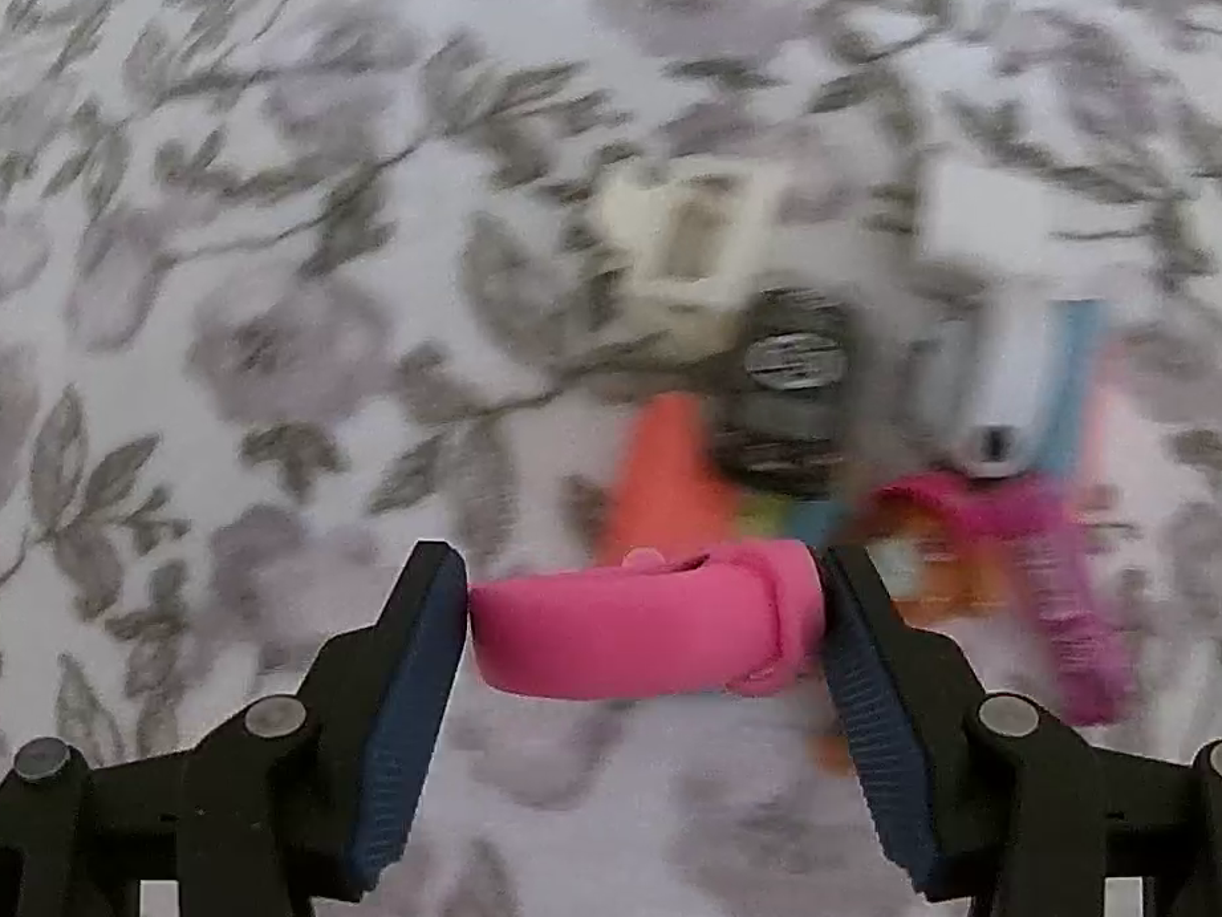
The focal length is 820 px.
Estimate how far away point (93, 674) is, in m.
0.199
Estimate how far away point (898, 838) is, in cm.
7.0
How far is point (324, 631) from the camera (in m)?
0.207
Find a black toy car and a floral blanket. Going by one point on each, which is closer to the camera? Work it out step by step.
Black toy car: at (786, 378), depth ≈ 18.7 cm
Floral blanket: at (167, 235), depth ≈ 25.9 cm
Compare the depths: 18.7 < 25.9
Closer: black toy car
